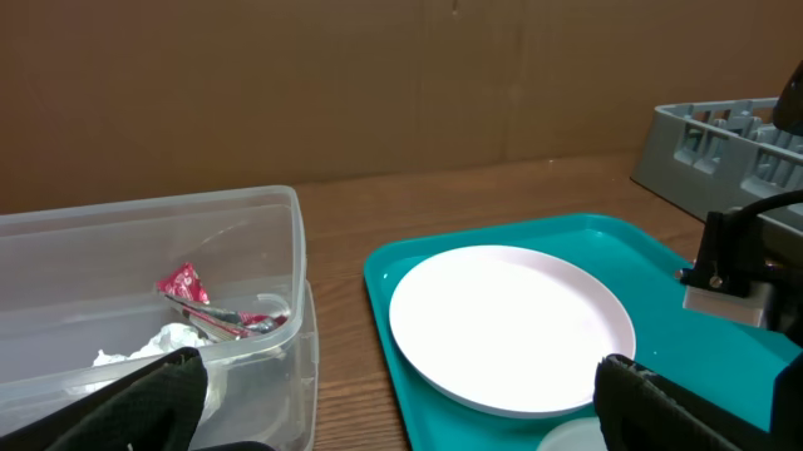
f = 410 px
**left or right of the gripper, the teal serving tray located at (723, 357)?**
Right.

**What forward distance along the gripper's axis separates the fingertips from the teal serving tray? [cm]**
16.1 centimetres.

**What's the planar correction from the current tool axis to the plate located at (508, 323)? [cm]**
Right by 8.8 centimetres, down by 14.8 centimetres.

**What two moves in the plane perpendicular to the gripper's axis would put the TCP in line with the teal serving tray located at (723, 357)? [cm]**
Right by 24.4 centimetres, down by 15.2 centimetres.

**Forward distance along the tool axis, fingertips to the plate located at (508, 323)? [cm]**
19.7 centimetres.

